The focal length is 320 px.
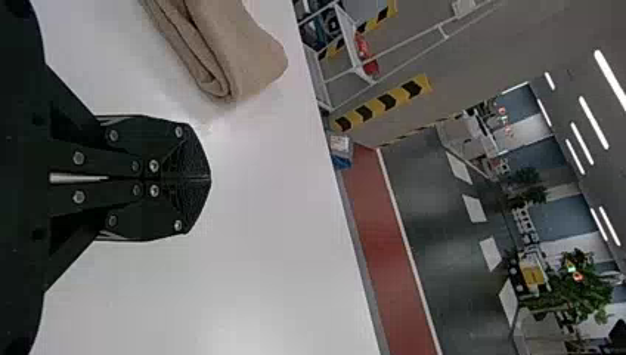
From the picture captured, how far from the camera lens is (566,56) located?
87.94 inches

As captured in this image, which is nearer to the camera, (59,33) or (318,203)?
(59,33)

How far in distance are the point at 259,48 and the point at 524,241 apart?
46.717ft

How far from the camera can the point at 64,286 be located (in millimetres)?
235

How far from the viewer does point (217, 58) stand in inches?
16.24

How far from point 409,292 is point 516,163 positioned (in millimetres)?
11759

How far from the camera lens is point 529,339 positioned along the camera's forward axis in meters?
5.421

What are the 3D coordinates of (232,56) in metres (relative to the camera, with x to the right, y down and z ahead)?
(-0.111, -0.154, 0.415)

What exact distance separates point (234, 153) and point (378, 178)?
2.718 metres

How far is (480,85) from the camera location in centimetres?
233.5

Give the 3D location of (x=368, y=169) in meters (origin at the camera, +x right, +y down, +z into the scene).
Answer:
(0.460, -0.062, 2.922)

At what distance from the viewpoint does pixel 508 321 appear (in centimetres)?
571.6

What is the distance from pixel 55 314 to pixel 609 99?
763.4cm

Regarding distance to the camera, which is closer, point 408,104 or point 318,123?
point 318,123

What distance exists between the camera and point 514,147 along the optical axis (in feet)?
37.803

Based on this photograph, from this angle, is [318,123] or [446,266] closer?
[318,123]

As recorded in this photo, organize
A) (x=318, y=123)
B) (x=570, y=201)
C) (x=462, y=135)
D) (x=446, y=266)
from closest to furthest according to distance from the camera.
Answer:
(x=318, y=123), (x=446, y=266), (x=462, y=135), (x=570, y=201)

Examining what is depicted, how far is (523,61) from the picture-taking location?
7.061ft

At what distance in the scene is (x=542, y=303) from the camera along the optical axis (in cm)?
702.5

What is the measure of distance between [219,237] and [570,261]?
10575mm

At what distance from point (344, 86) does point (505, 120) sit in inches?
430.48

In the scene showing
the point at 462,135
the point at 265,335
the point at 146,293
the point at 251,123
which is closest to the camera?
the point at 146,293

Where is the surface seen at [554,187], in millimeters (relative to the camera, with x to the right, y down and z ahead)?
(8736, 405, 11730)
